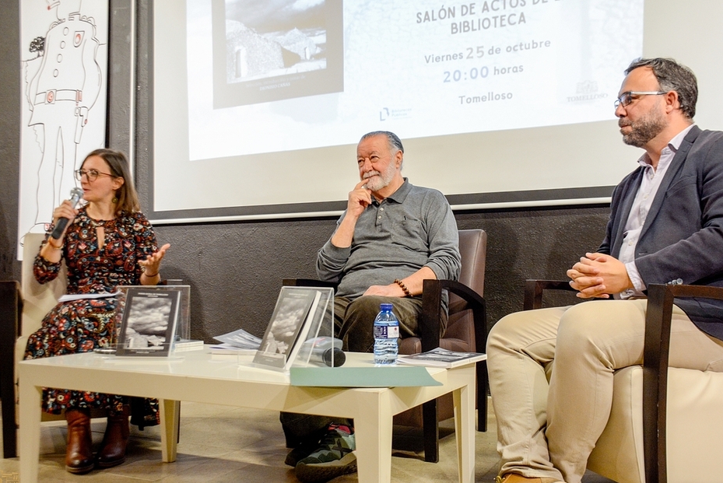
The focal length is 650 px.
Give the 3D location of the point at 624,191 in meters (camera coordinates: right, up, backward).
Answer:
(0.81, 0.15, -1.99)

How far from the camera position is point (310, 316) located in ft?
4.69

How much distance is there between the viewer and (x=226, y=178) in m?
3.38

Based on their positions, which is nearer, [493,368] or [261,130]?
[493,368]

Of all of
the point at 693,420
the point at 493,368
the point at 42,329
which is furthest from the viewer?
the point at 42,329

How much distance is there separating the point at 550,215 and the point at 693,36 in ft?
2.73

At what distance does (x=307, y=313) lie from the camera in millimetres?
1434

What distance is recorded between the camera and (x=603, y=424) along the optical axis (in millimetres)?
1477

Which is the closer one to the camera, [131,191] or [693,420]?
[693,420]

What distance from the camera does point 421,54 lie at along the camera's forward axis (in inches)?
113

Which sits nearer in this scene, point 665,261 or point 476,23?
point 665,261

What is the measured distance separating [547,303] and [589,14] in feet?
3.80

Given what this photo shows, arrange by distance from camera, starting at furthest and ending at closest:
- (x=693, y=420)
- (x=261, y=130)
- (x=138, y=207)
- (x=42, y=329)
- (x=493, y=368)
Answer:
(x=261, y=130), (x=138, y=207), (x=42, y=329), (x=493, y=368), (x=693, y=420)

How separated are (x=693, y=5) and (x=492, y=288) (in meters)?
1.32

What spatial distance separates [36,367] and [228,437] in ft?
2.90

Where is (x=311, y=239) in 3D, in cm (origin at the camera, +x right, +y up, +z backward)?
(-24, 1, -316)

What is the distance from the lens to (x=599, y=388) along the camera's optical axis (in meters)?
1.47

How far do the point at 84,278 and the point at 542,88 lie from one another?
1.95 metres

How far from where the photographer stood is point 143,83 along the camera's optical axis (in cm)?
363

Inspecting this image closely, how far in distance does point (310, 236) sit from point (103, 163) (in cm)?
102

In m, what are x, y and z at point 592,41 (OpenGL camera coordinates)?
(0.90, 0.78, -2.53)

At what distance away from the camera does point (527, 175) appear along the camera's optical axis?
2.69m

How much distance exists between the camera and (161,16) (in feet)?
11.7
